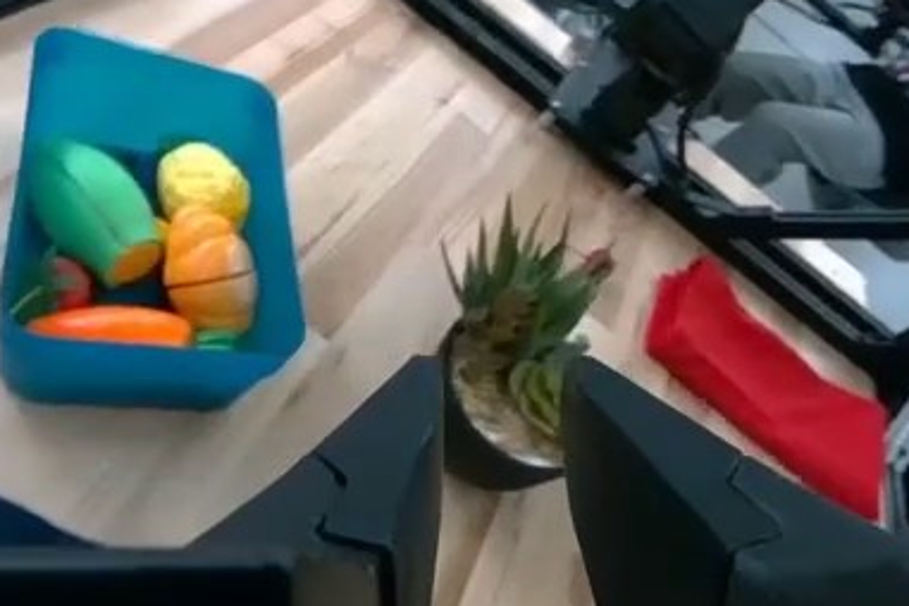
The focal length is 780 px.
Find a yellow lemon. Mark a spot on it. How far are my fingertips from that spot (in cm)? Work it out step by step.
Where the fingertips would meet: at (515, 397), depth ~ 11.0 cm
Yellow lemon: at (203, 182), depth ~ 40.3 cm
Forward = object depth - fingertip depth = 40.3 - 11.0 = 29.3 cm
Right of the fingertips ~ -13.5 cm
Down from the fingertips ~ -6.1 cm
Total distance = sqrt(forward**2 + right**2 + down**2) = sqrt(29.3**2 + (-13.5)**2 + (-6.1)**2) = 32.8 cm
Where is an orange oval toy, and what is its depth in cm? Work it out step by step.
Location: (208, 263)
Opposite edges: (211, 213), (211, 328)
Apparent size = 328 - 213 = 115 px
True size ~ 5.6 cm
Distance = focal length * true size / apparent size = 780 * 5.6 / 115 = 38.0 cm
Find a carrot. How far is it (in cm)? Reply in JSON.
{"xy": [134, 325], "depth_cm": 34.5}
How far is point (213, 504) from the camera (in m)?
0.355
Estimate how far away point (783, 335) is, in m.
0.726
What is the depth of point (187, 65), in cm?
42.2
